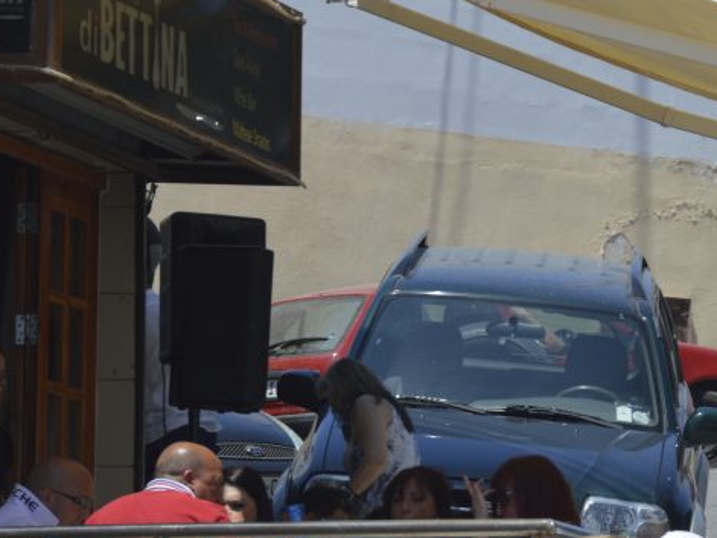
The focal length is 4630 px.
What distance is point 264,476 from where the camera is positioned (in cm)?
2873

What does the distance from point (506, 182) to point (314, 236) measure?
8.13ft

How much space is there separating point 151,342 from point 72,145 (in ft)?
9.02

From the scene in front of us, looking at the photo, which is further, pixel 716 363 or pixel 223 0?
pixel 716 363

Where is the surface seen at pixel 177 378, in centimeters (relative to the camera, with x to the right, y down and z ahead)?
(-89, 54, 2287)

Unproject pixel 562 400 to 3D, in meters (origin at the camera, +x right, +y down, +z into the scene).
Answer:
(1.04, 0.67, 23.57)

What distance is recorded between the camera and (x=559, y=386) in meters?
23.8

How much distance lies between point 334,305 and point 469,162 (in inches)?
414

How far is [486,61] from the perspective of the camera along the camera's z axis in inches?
1821

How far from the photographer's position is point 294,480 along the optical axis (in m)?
22.3

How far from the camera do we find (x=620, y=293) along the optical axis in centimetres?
2539

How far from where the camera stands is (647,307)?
25211 millimetres

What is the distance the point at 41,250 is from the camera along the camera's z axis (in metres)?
22.1

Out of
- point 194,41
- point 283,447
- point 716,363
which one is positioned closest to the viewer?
point 194,41

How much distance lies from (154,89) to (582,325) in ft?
20.3

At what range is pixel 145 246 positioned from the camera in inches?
952

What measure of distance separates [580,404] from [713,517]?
9626mm

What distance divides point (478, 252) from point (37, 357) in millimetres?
6145

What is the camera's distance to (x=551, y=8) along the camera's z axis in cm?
1726

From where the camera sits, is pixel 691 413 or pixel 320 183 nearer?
pixel 691 413

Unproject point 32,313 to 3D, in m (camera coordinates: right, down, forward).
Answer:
(-1.54, 0.21, 22.03)

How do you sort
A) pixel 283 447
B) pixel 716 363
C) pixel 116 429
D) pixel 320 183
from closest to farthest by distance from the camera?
pixel 116 429 < pixel 283 447 < pixel 716 363 < pixel 320 183

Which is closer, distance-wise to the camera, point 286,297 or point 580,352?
point 580,352
